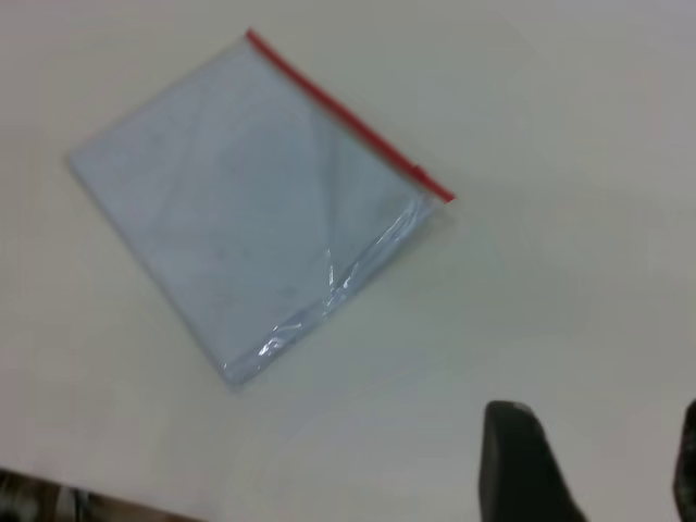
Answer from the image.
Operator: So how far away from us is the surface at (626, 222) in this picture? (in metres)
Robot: 0.523 m.
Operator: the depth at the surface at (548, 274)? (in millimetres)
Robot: 514 mm.
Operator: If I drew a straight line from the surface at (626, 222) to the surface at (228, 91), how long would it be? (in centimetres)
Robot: 38.9 cm.
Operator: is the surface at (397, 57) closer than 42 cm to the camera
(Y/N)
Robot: N.
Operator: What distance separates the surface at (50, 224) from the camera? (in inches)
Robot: 24.7 in.
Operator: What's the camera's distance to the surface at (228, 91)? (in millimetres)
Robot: 661 mm.
